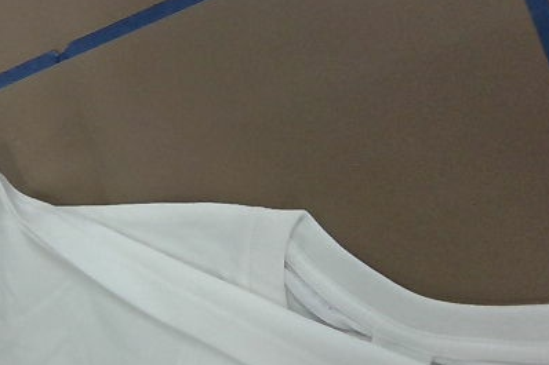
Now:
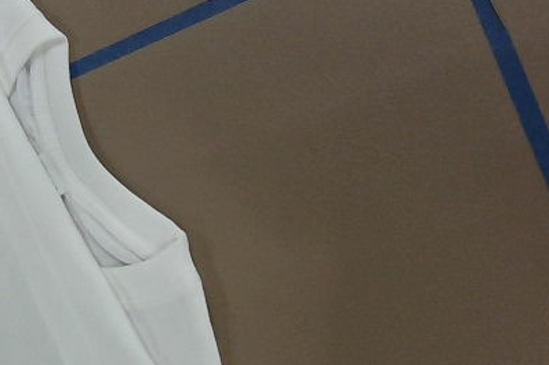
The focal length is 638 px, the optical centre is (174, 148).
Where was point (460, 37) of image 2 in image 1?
[499, 3]
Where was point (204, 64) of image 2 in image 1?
[242, 27]
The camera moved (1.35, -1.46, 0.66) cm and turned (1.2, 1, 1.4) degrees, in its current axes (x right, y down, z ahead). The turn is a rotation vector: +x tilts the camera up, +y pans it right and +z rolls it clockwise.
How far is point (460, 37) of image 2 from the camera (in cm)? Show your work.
Same point in image 1: (499, 3)
Lens distortion: small
Without the rotation = (499, 3) rotated by (-1.2, -1, -1.4) degrees = (480, 11)
Shift in y = 11 - 37 = -26 px
Pixels from centre = 11 - 148 = -137 px
Depth = (focal length · move down - pixels from centre · move ahead) / shift = (638 · (-1.46) - (-137) · 0.66) / (-26) = (-931.48 - (-90.42)) / (-26) = -841.06 / (-26) = 32.3 cm
